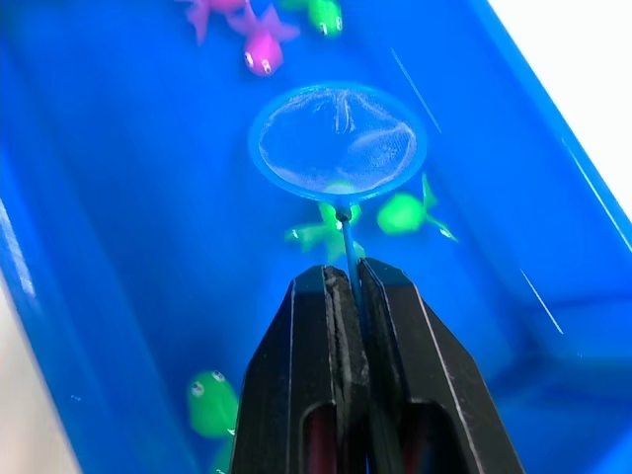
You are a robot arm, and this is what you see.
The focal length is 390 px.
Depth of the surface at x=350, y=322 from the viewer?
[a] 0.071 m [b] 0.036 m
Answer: a
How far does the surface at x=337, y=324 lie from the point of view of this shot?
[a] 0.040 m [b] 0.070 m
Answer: b
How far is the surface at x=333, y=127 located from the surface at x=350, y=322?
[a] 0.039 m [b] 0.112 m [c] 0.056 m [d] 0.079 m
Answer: b
